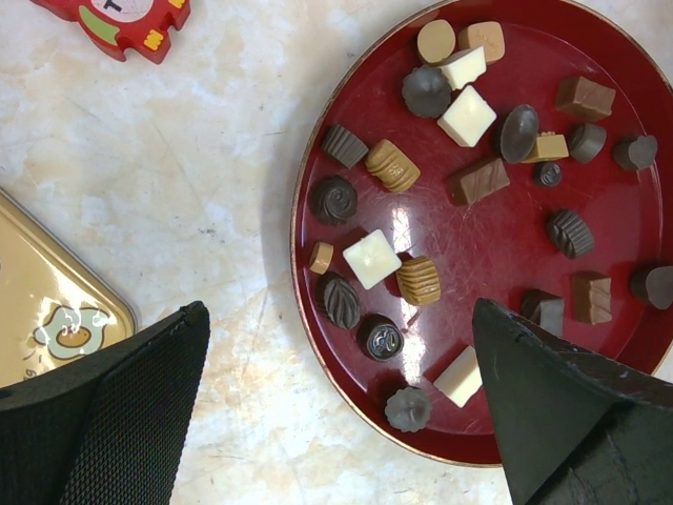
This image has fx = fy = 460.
- The red plate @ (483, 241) left of the gripper? Answer yes or no.
- no
- From the jaws, how far left or right is the bear-printed lid? Tell me briefly.
- 17 cm to the left.
- How much farther forward along the approach axis is the red plate than the fingertips? Tell me briefly.
- Approx. 12 cm.
- Going 3 cm along the direction the fingers point: short of the bear-printed lid still? Answer yes or no.
- yes
- tool tip to the chocolate @ (334, 197), distance please
Tell me briefly.
- Approximately 12 cm.
